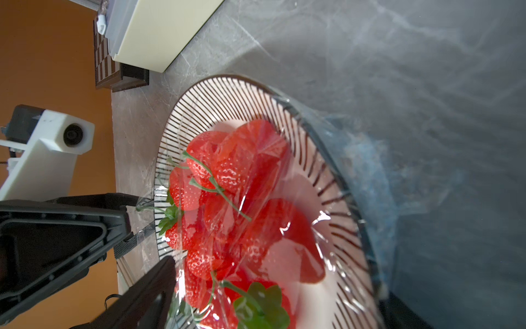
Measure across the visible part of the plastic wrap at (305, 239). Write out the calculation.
True size ~ 20.7 cm
Endpoints: (154, 183), (391, 272)
Size in the image = sqrt((391 - 154)**2 + (272 - 183)**2) = 253 px
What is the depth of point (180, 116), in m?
0.162
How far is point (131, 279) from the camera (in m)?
0.472
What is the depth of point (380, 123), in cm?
8.8
